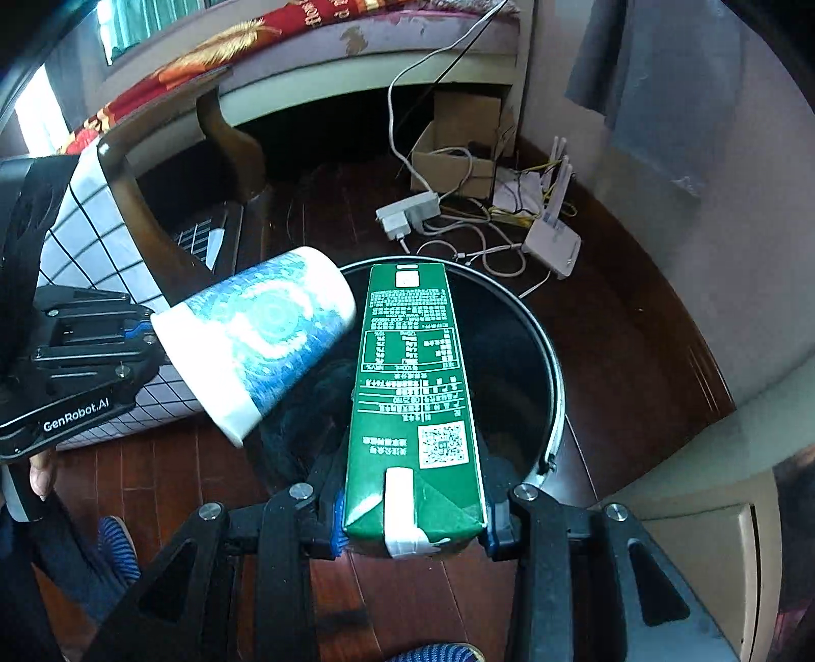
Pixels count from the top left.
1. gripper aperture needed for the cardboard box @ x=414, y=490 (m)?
0.037 m
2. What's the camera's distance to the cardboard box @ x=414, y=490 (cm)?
7.7 cm
